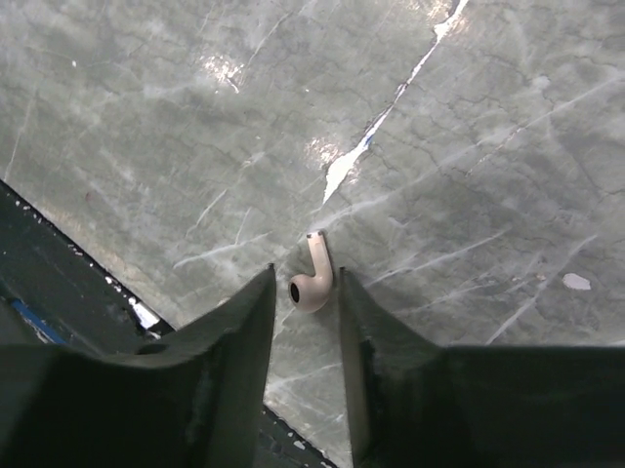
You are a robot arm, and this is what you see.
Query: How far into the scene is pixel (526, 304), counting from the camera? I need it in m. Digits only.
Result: 0.132
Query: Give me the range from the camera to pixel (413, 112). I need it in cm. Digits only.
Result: 12.7
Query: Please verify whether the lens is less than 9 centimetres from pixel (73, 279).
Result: no
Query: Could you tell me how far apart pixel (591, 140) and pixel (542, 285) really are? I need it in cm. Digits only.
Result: 4.8
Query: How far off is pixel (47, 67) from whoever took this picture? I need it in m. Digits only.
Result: 0.170
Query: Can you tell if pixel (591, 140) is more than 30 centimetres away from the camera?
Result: no
